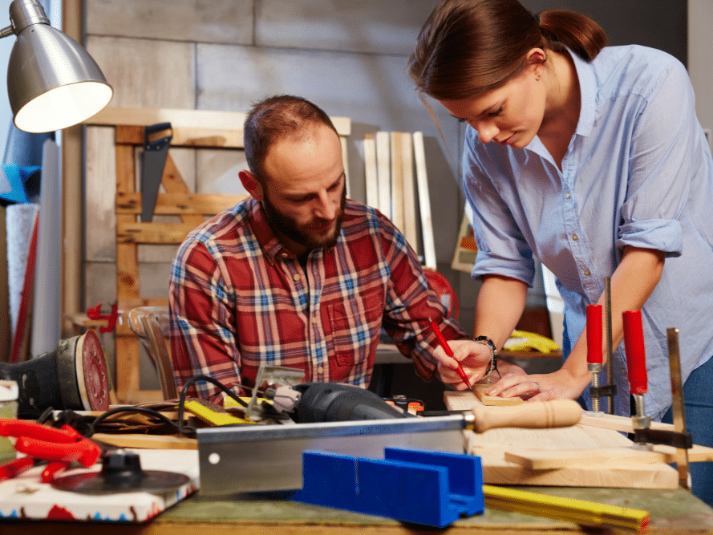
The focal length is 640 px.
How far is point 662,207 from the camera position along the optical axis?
1.37 metres

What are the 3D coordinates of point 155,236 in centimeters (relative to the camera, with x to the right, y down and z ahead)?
(-125, -19, 392)

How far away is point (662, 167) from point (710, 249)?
0.25 meters

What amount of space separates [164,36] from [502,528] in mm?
4064

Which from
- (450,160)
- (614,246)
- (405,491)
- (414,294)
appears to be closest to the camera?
(405,491)

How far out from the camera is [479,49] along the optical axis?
1.30 m

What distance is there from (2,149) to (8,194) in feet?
1.25

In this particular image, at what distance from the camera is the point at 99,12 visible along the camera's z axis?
155 inches

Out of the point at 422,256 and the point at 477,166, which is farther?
the point at 422,256

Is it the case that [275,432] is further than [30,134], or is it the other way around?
[30,134]

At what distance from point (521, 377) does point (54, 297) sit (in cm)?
321

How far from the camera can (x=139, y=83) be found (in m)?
4.01

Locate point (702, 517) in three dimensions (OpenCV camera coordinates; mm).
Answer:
(353, 255, 660)

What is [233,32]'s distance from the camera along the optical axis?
4.15 m

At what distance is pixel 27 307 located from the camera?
12.3 feet

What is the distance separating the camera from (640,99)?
55.0 inches

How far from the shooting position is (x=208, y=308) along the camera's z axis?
163 centimetres

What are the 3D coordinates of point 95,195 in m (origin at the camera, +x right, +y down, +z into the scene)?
(-1.61, -0.45, 3.91)

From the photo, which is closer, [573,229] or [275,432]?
[275,432]

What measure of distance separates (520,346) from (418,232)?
42.2 inches

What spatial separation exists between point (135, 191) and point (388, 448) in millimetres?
3595

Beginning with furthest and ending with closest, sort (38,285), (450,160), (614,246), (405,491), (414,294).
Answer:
(450,160)
(38,285)
(414,294)
(614,246)
(405,491)

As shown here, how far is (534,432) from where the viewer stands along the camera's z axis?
957mm
